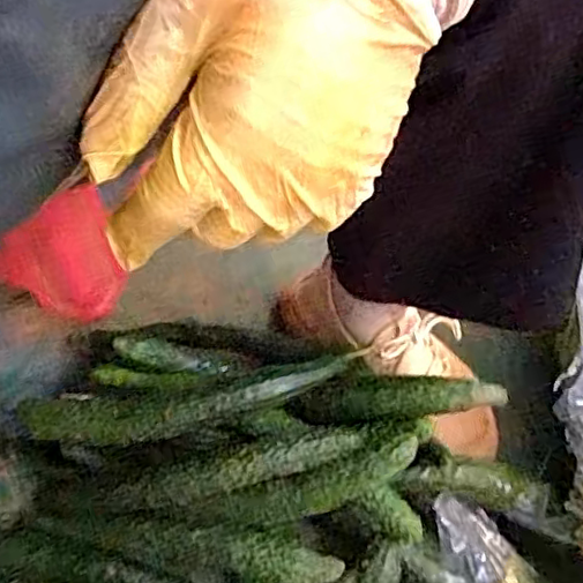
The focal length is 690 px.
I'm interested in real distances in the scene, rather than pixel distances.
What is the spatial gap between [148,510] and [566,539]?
13.74 inches

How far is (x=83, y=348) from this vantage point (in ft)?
2.202

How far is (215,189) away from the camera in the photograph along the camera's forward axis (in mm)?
219

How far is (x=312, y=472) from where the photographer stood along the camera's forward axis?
0.521 meters

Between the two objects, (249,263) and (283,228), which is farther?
(249,263)

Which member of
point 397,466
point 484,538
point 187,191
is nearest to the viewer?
point 187,191

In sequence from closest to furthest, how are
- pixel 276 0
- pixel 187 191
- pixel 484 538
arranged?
pixel 276 0 → pixel 187 191 → pixel 484 538

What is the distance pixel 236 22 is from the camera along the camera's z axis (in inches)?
7.80

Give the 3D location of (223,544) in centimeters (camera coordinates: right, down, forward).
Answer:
(-5.5, 20.5, 54.4)

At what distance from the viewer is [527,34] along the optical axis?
0.338m

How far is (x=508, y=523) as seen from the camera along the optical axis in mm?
606

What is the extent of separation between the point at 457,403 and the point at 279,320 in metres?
0.215

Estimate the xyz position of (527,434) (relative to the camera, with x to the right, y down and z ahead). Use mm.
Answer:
(226, 138, 659)

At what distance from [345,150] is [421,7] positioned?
4.7cm

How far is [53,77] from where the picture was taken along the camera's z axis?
0.200 metres

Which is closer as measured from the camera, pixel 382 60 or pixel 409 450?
pixel 382 60

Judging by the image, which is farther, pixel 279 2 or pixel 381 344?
pixel 381 344

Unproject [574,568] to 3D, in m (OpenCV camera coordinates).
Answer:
(0.233, 0.229, 0.558)

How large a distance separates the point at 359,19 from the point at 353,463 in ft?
1.222

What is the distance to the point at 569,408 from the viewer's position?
1.654 ft

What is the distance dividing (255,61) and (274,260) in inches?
19.73

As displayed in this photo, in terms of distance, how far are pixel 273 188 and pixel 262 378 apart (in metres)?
0.334

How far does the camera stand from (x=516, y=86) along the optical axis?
36.1 centimetres
